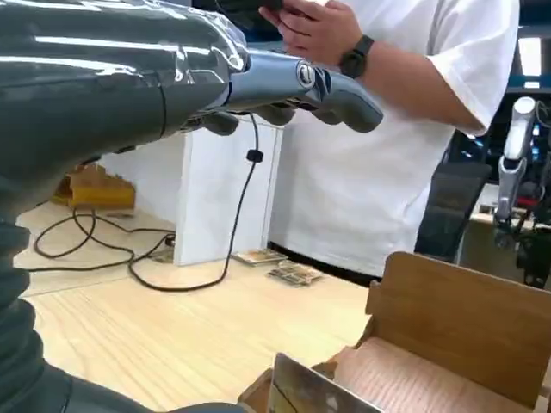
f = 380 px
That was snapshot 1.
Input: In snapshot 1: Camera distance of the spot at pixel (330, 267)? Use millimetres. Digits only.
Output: 691
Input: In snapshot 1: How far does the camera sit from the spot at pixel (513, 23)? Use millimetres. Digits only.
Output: 559
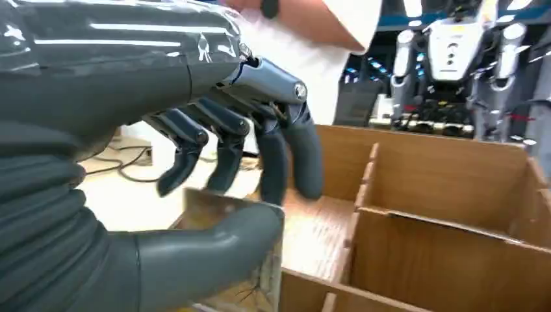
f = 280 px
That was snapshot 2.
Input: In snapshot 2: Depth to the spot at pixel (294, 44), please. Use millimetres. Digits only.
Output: 675
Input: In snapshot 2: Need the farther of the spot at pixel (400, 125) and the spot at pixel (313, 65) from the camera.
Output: spot at pixel (400, 125)
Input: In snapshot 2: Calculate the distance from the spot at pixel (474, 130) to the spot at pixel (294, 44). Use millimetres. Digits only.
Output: 1361
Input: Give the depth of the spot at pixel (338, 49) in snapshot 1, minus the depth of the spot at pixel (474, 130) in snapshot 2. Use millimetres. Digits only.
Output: -969
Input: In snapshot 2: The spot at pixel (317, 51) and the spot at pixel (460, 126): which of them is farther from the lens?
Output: spot at pixel (460, 126)
